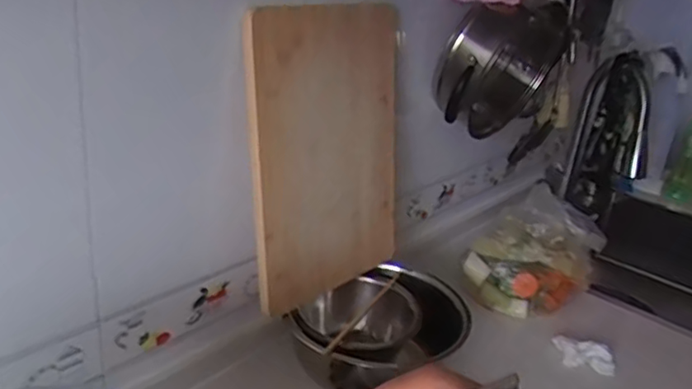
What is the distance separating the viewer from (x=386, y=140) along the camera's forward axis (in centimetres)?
95.8

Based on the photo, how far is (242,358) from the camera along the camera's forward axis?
851 millimetres

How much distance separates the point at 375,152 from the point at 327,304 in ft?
0.803

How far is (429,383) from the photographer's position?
0.873 feet

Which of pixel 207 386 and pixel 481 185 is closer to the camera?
pixel 207 386

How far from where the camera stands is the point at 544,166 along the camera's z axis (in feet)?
6.011

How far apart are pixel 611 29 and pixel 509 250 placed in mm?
1217

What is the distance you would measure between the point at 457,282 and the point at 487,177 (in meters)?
0.440

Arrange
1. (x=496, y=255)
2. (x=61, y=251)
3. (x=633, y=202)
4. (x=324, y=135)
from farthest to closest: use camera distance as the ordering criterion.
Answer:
(x=633, y=202) > (x=496, y=255) > (x=324, y=135) > (x=61, y=251)

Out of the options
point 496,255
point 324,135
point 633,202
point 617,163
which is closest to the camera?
point 324,135

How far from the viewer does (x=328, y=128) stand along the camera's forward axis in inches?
33.26

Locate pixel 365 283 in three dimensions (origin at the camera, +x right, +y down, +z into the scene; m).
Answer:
(0.032, 0.143, 0.988)

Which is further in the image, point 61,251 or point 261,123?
point 261,123

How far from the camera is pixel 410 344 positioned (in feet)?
3.204

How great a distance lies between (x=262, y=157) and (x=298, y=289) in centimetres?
20.7

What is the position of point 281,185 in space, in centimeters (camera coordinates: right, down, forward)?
(-8.3, -1.2, 78.9)

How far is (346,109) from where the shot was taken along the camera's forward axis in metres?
0.864

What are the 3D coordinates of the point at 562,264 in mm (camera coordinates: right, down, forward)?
(391, 126, 1103)

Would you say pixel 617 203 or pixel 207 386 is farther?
pixel 617 203

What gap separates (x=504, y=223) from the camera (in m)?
1.145

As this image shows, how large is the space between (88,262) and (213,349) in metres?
0.240

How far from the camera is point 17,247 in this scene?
2.123ft

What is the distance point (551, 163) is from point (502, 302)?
85.2 centimetres
